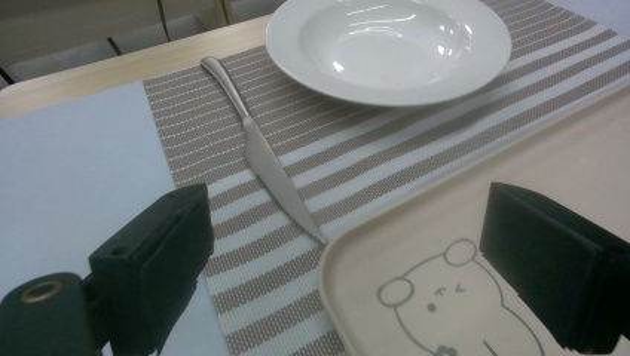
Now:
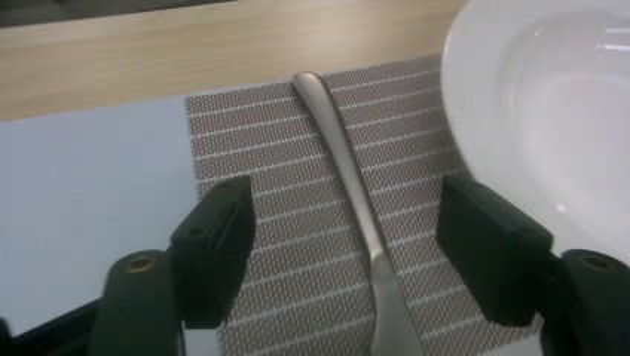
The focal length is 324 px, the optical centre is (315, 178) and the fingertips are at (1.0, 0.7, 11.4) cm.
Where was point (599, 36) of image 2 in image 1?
[349, 17]
